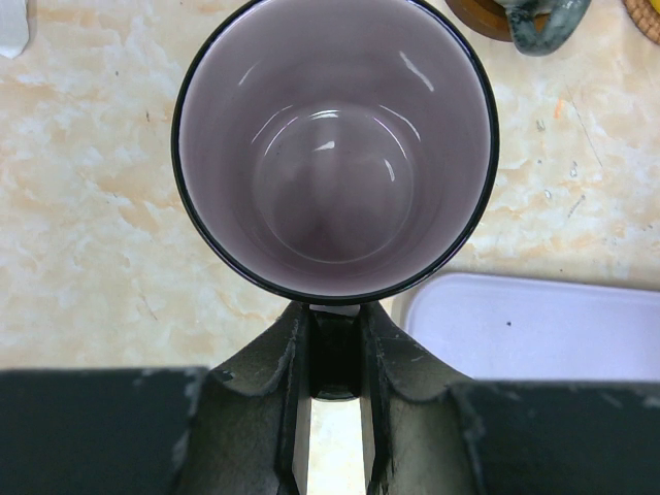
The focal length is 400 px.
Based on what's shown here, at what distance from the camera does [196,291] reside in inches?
10.38

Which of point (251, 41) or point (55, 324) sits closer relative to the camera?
point (251, 41)

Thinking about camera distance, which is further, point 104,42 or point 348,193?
point 104,42

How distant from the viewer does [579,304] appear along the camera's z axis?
0.274 meters

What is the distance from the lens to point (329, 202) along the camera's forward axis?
0.154 metres

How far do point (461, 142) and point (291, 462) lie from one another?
9.6 cm

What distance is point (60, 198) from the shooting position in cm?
25.9

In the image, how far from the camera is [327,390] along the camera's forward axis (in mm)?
119

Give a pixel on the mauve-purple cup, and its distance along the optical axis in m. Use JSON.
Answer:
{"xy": [334, 155], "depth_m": 0.152}

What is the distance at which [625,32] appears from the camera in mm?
277

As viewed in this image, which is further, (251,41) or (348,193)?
(348,193)

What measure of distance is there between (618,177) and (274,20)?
0.271 m

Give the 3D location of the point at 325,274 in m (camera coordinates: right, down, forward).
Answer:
(-0.004, 0.009, 0.144)

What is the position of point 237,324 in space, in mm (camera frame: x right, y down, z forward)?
(-64, 50, 265)

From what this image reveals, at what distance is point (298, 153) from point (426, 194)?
50mm

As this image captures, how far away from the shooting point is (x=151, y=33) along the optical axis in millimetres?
261

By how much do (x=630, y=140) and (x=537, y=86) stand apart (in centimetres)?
7.6

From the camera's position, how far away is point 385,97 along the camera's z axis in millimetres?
138
